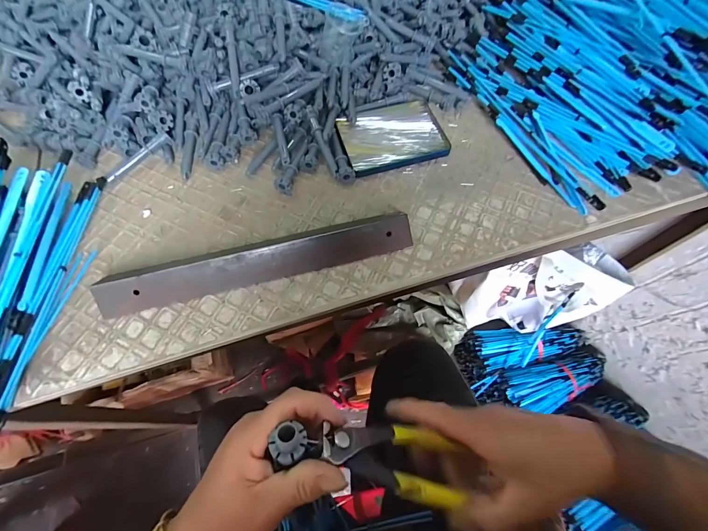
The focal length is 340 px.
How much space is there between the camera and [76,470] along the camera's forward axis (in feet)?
2.842

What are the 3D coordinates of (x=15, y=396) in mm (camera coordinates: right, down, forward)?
(-300, 116, 297)

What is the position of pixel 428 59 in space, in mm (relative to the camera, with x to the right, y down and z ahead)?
(107, -296, 481)

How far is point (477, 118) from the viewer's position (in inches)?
17.62

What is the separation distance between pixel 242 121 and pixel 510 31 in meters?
0.381

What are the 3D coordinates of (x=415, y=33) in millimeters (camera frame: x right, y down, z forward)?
(85, -323, 467)

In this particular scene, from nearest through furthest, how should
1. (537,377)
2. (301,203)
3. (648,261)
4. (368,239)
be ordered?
(368,239) → (301,203) → (648,261) → (537,377)

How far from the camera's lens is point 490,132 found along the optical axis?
0.438 m

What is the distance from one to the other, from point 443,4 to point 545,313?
64.4cm

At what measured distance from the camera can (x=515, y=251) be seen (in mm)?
363

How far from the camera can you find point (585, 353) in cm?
90.0

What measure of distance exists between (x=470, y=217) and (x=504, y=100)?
18.2cm

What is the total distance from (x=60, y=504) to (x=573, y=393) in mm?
1346

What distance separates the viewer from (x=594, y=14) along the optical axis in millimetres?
432

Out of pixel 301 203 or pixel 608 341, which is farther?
pixel 608 341

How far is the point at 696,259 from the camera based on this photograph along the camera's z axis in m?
0.618

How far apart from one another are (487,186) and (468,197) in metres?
0.029

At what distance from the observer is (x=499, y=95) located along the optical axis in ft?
1.455

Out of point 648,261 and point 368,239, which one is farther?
point 648,261

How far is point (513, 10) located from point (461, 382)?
53.8 cm

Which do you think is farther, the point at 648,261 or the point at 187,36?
the point at 648,261

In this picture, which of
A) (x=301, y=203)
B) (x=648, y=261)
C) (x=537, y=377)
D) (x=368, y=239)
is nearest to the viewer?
(x=368, y=239)

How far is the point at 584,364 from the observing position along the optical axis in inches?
33.78
